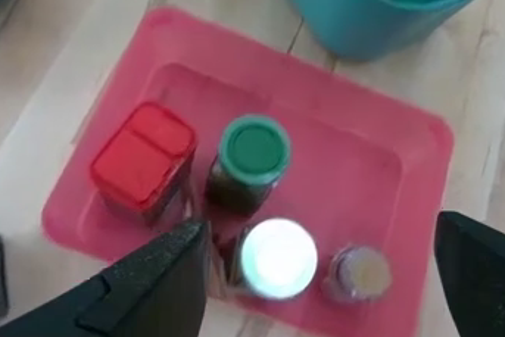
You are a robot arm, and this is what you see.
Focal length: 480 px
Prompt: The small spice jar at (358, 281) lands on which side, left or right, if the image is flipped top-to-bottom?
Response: right

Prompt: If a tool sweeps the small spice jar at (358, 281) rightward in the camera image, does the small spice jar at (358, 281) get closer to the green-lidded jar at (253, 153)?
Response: no

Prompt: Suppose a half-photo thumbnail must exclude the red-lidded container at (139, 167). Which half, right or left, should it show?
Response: right

